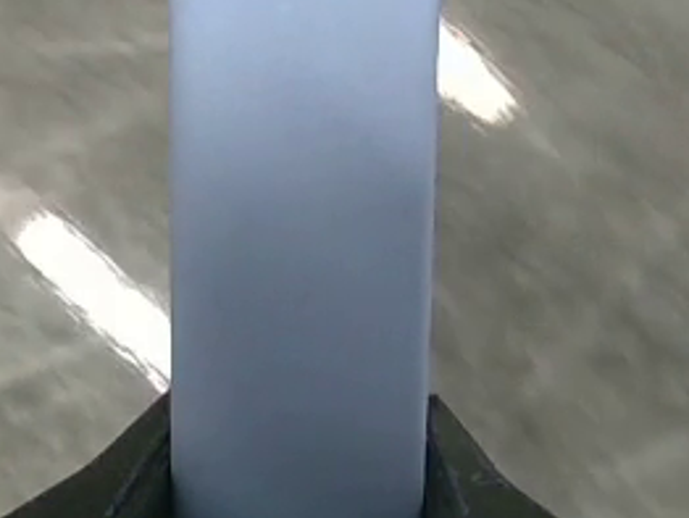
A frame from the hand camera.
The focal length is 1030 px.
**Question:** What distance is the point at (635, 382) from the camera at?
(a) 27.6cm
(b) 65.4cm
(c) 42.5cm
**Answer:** a

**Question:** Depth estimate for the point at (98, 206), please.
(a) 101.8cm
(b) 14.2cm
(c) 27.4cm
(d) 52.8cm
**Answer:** c

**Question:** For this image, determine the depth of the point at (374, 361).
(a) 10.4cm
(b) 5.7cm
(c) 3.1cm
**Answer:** a

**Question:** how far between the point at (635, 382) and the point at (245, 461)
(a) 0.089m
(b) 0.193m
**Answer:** b

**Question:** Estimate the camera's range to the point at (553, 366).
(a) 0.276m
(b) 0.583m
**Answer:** a

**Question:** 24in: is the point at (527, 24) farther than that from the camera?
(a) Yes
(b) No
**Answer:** b

